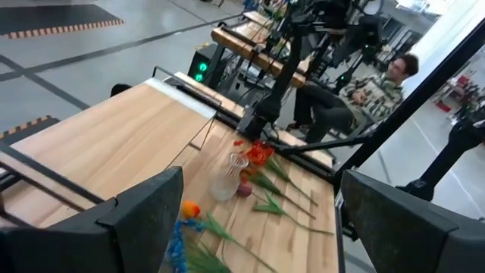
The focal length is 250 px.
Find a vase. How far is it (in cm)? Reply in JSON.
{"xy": [226, 181], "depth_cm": 60.8}
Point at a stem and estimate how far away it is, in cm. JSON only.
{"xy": [238, 243], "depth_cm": 56.9}
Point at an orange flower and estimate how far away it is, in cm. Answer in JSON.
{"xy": [191, 209], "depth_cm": 55.4}
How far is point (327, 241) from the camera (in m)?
0.69
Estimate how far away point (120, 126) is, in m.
0.48
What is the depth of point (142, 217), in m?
0.07
